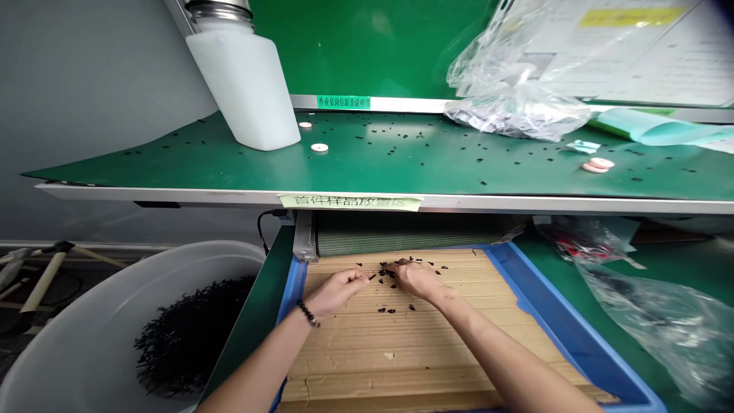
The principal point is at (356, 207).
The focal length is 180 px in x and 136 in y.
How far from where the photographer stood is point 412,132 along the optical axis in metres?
0.263

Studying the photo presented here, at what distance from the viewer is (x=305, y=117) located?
312mm

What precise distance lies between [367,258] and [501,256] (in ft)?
1.222

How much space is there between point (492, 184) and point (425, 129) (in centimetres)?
18.3

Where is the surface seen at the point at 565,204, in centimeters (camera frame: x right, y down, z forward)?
(17.2, -0.3, 15.0)

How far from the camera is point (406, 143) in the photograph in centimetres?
22.8

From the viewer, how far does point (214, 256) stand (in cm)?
80.5

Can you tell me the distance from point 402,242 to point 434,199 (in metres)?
0.277

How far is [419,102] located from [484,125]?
0.120 meters

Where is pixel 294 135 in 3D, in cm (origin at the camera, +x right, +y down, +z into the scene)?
(-6.8, -10.7, 20.4)

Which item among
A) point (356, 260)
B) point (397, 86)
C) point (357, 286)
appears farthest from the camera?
point (397, 86)

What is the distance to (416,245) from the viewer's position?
1.332 ft

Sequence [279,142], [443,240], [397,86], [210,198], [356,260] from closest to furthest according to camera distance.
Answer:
[210,198] < [279,142] < [443,240] < [356,260] < [397,86]

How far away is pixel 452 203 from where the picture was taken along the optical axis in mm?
145

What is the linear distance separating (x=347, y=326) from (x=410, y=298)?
155 mm

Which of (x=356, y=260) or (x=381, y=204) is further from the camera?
(x=356, y=260)

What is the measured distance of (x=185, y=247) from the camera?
726 mm

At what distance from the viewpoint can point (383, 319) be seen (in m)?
0.378

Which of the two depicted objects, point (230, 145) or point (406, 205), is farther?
point (230, 145)

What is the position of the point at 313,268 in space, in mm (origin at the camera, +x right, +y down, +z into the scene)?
(-110, 207, 469)

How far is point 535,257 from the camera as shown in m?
0.567

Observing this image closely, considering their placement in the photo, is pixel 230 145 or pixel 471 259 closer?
pixel 230 145

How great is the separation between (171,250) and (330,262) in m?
0.700
